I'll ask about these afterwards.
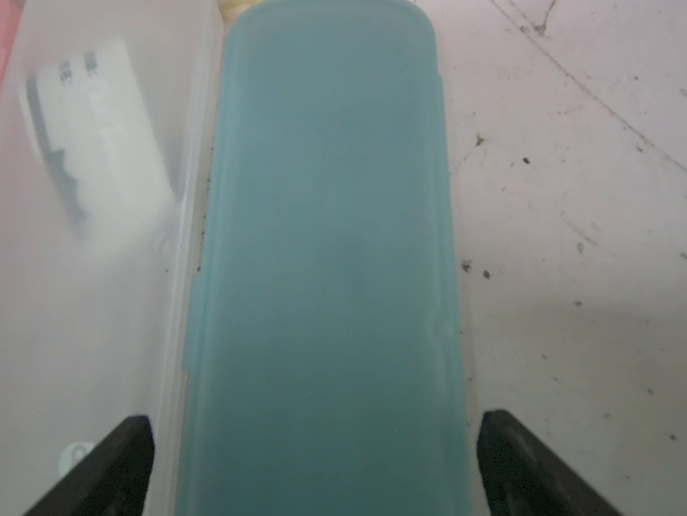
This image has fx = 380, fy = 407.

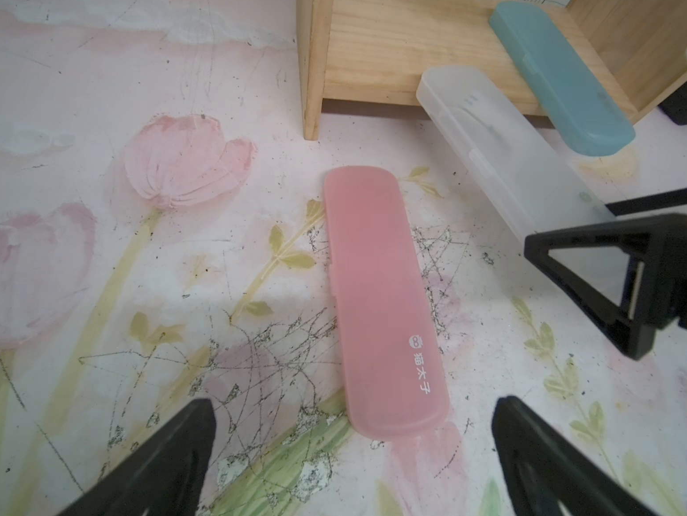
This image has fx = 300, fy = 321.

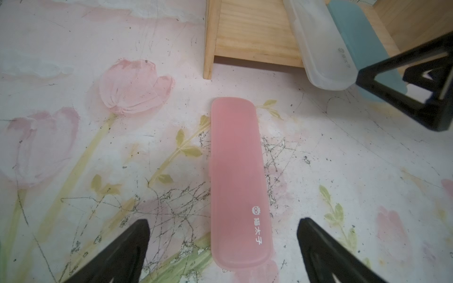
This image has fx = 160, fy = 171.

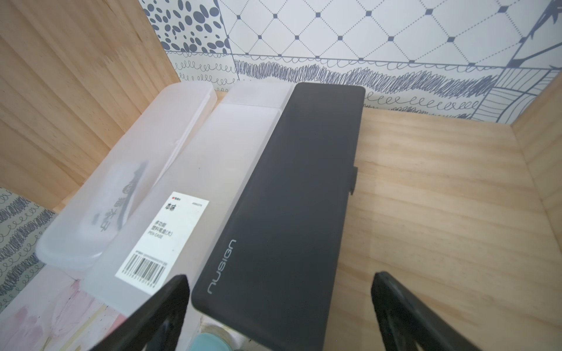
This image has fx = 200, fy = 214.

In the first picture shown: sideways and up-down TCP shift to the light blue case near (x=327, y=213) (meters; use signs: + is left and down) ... +0.00, -0.04
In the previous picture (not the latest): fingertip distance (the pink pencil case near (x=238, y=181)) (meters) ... 0.12
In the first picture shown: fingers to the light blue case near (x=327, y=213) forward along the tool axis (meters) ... 0.04
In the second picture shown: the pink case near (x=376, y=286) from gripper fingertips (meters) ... 0.15
